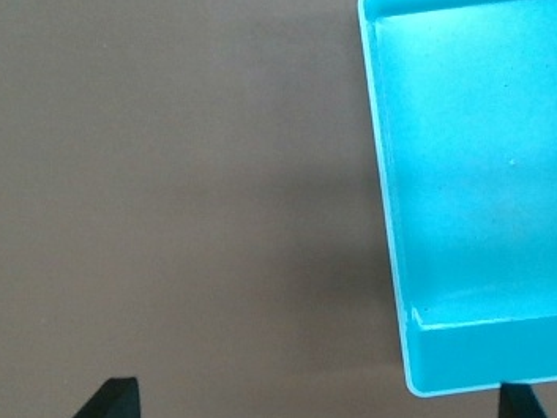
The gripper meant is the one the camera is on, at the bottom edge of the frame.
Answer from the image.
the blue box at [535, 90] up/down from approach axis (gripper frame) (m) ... up by 0.091
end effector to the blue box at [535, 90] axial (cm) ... 38.4
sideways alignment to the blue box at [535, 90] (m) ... right by 0.164
